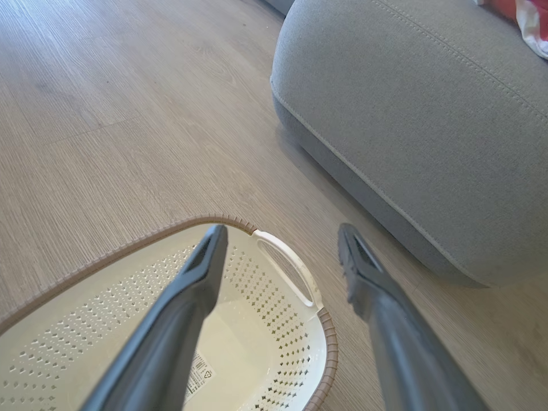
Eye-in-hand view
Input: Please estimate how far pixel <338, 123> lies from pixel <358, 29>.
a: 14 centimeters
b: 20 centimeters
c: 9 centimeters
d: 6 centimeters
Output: a
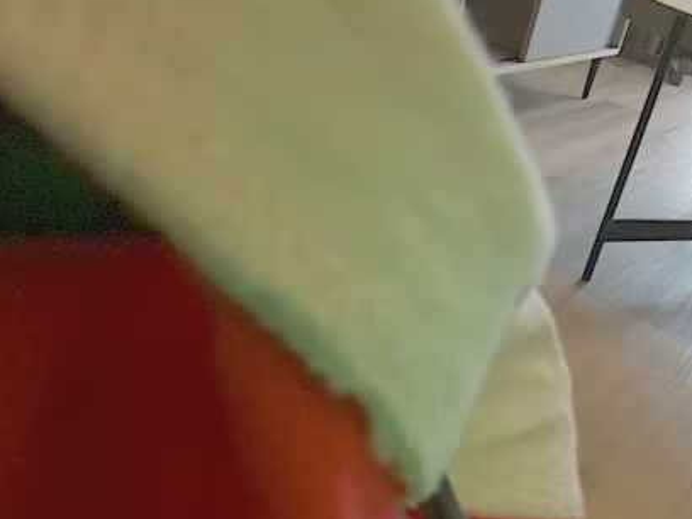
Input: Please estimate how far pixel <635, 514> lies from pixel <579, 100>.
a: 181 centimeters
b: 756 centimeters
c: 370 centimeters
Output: a
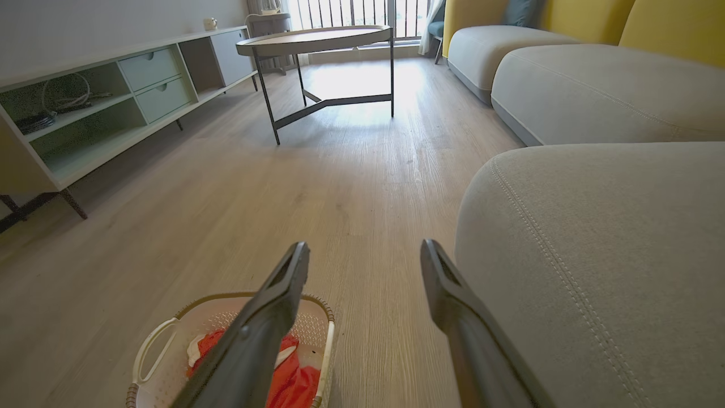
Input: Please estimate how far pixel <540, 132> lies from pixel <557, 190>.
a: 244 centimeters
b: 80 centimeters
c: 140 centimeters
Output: b
